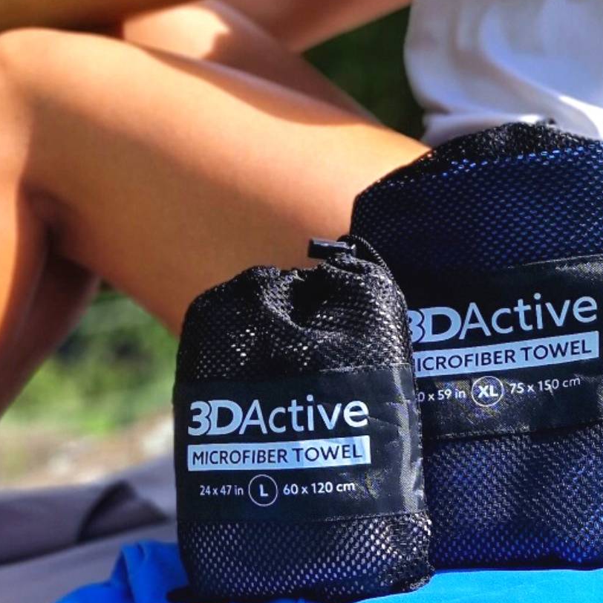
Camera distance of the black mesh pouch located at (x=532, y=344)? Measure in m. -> Measured from the camera, the black mesh pouch located at (x=532, y=344) is 1.035 meters away.
